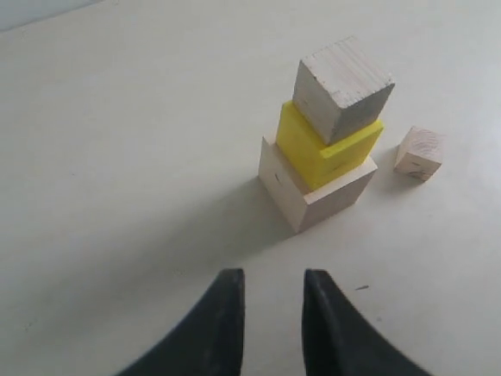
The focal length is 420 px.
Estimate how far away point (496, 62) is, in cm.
57.9
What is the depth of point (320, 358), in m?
0.098
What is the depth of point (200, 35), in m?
0.560
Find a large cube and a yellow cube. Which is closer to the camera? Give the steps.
Large cube: at (341, 92), depth ~ 28.8 cm
Yellow cube: at (319, 163), depth ~ 33.3 cm
Compare the depths: 28.8 < 33.3
Closer to the camera: large cube
